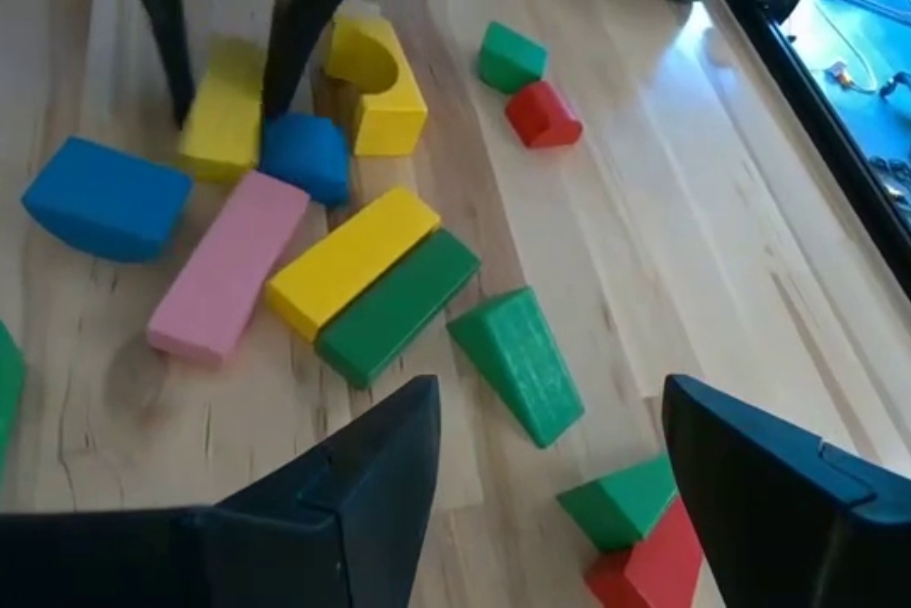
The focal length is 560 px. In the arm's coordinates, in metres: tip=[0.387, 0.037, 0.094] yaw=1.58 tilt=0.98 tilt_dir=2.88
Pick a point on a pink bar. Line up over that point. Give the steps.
Pink bar: at (198, 321)
Where the gripper would land: (421, 506)
Offset right in the picture ≈ -0.083 m
Offset up in the picture ≈ 0.047 m
Picture right, in the arm's axes = (cos(yaw), sin(yaw)) = (cos(1.58), sin(1.58)) = (-0.009, 1.000)
Picture up, in the arm's axes = (-sin(yaw), cos(yaw)) = (-1.000, -0.009)
Move = offset right × picture right + offset up × picture up = -0.083 × (-0.009, 1.000) + 0.047 × (-1.000, -0.009) = (-0.046, -0.083) m
Target = tip + move = (0.387, 0.037) + (-0.046, -0.083) = (0.341, -0.046) m
Length of the move = √((-0.046)² + (-0.083)²) = 0.095 m
Lined up to begin with (within 0.02 m)? 0.095 ≥ 0.02, so no
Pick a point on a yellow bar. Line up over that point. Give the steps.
Yellow bar: at (327, 276)
Where the gripper would land: (421, 506)
Offset right in the picture ≈ -0.046 m
Offset up in the picture ≈ 0.073 m
Picture right, in the arm's axes = (cos(yaw), sin(yaw)) = (cos(1.58), sin(1.58)) = (-0.009, 1.000)
Picture up, in the arm's axes = (-sin(yaw), cos(yaw)) = (-1.000, -0.009)
Move = offset right × picture right + offset up × picture up = -0.046 × (-0.009, 1.000) + 0.073 × (-1.000, -0.009) = (-0.073, -0.047) m
Target = tip + move = (0.387, 0.037) + (-0.073, -0.047) = (0.314, -0.010) m
Length of the move = √((-0.073)² + (-0.047)²) = 0.087 m
Lined up to begin with (within 0.02 m)? 0.087 ≥ 0.02, so no
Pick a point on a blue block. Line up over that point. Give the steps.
Blue block: at (104, 198)
Where the gripper would land: (421, 506)
Offset right in the picture ≈ -0.119 m
Offset up in the picture ≈ 0.079 m
Picture right, in the arm's axes = (cos(yaw), sin(yaw)) = (cos(1.58), sin(1.58)) = (-0.009, 1.000)
Picture up, in the arm's axes = (-sin(yaw), cos(yaw)) = (-1.000, -0.009)
Move = offset right × picture right + offset up × picture up = -0.119 × (-0.009, 1.000) + 0.079 × (-1.000, -0.009) = (-0.078, -0.120) m
Target = tip + move = (0.387, 0.037) + (-0.078, -0.120) = (0.309, -0.083) m
Length of the move = √((-0.078)² + (-0.120)²) = 0.143 m
Lined up to begin with (within 0.02 m)? 0.143 ≥ 0.02, so no
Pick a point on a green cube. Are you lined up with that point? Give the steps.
Green cube: at (513, 55)
Where the gripper would land: (421, 506)
Offset right in the picture ≈ 0.025 m
Offset up in the picture ≈ 0.240 m
Picture right, in the arm's axes = (cos(yaw), sin(yaw)) = (cos(1.58), sin(1.58)) = (-0.009, 1.000)
Picture up, in the arm's axes = (-sin(yaw), cos(yaw)) = (-1.000, -0.009)
Move = offset right × picture right + offset up × picture up = 0.025 × (-0.009, 1.000) + 0.240 × (-1.000, -0.009) = (-0.240, 0.023) m
Target = tip + move = (0.387, 0.037) + (-0.240, 0.023) = (0.147, 0.060) m
Length of the move = √((-0.240)² + 0.023²) = 0.241 m
Lined up (within 0.02 m)? 0.241 ≥ 0.02, so no
